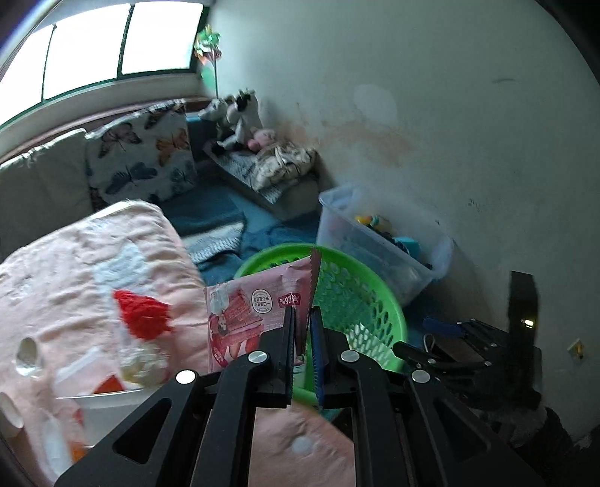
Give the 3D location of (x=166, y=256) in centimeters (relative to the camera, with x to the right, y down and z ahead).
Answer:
(-21.3, 0.3, 32.8)

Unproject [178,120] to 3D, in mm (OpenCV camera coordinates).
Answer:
(-600, -666, 890)

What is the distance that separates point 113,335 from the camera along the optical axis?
20.9 cm

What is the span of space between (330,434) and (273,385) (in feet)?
0.654

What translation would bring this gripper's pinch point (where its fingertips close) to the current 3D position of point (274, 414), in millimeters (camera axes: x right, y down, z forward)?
(-26, 132, 68)

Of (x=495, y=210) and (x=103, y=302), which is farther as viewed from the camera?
(x=495, y=210)

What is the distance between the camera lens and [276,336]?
94 mm

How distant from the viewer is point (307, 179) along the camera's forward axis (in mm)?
993

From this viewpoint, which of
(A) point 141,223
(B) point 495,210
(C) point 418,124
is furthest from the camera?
(C) point 418,124

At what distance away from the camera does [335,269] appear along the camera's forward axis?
0.423m

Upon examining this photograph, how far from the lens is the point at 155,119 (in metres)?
0.792

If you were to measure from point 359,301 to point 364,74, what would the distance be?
0.860 m

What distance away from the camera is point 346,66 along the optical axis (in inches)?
27.89

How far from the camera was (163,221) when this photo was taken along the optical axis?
15.95 inches

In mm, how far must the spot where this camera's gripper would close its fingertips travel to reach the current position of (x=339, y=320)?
356

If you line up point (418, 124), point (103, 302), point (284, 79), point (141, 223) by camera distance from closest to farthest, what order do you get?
point (103, 302)
point (141, 223)
point (418, 124)
point (284, 79)

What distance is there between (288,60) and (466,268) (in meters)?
1.252

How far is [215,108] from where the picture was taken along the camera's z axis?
1043mm

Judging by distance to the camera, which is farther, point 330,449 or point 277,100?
point 277,100

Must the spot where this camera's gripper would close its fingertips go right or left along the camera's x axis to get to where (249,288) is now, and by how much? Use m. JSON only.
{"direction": "left", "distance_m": 0.030}

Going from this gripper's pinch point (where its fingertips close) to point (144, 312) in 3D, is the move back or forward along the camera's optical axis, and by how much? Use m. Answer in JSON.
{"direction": "forward", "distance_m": 0.068}

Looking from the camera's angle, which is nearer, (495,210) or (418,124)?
(495,210)

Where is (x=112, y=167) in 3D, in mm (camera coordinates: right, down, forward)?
(-820, -386, 713)

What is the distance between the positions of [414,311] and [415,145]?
60.8cm

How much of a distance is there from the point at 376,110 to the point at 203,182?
949mm

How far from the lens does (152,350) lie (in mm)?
180

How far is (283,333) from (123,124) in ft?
3.790
